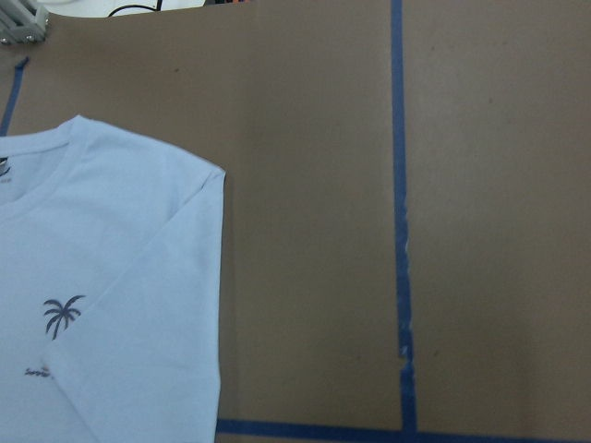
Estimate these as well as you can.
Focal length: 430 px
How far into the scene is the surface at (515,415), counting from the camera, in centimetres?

28.4

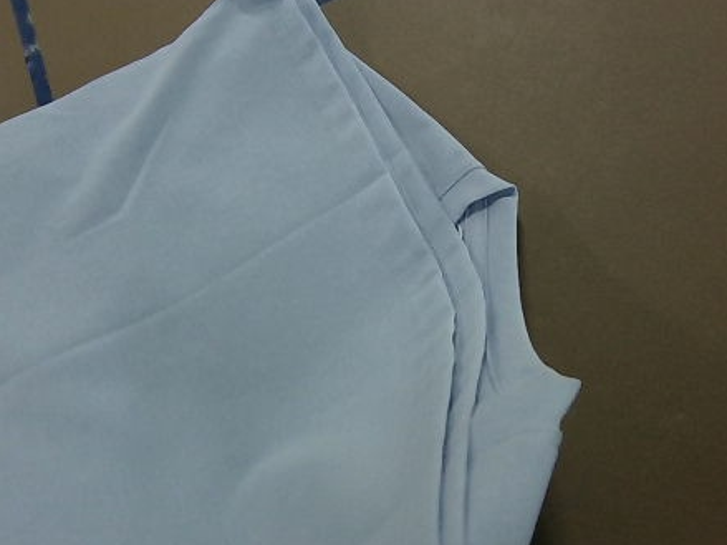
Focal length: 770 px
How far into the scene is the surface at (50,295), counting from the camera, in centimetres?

40.1

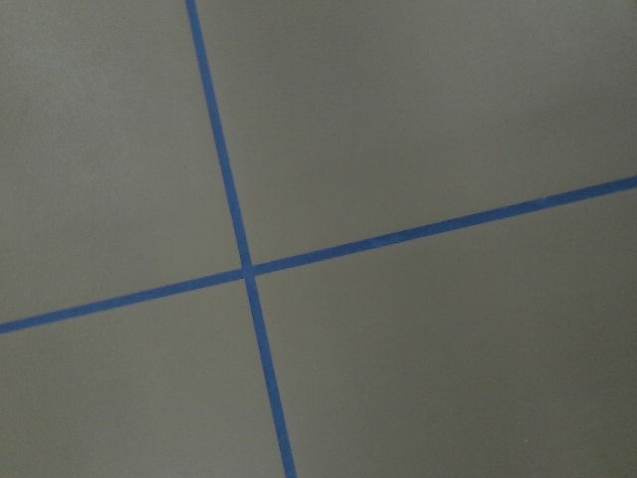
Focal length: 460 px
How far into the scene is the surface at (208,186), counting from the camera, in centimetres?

44.3

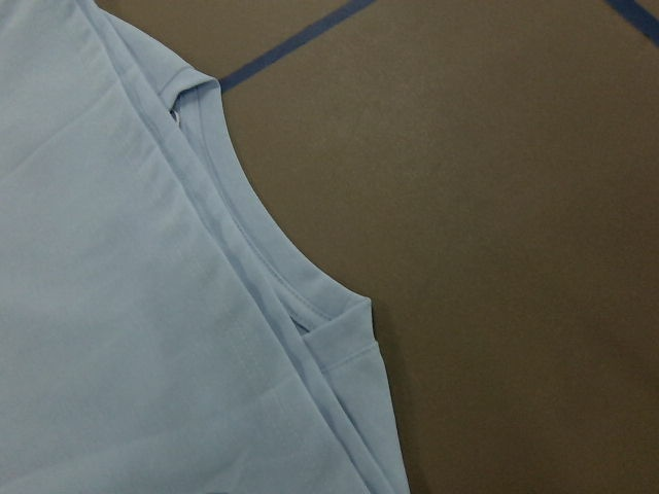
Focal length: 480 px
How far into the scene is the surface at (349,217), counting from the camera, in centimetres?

22.8

